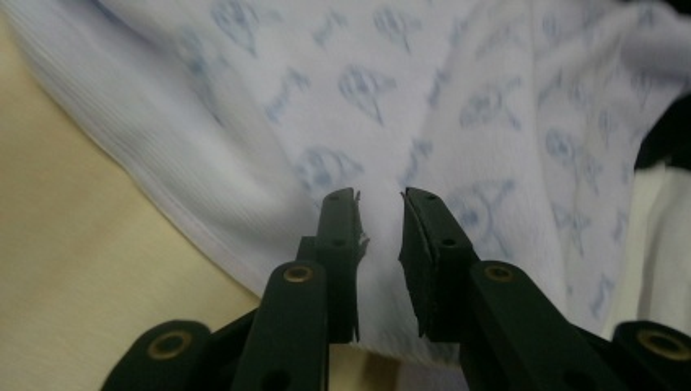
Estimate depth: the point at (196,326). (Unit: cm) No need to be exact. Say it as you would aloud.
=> six centimetres
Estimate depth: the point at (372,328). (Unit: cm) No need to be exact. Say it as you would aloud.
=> nine centimetres
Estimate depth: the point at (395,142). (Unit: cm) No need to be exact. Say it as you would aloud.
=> thirteen centimetres
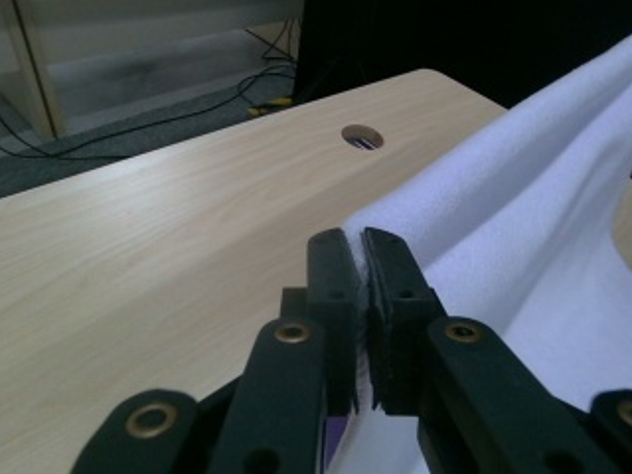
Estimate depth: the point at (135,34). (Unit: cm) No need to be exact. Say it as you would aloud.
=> one hundred thirty-seven centimetres
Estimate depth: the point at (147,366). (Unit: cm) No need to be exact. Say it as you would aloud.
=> twenty-six centimetres
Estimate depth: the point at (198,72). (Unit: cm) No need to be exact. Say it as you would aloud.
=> one hundred eighty-three centimetres
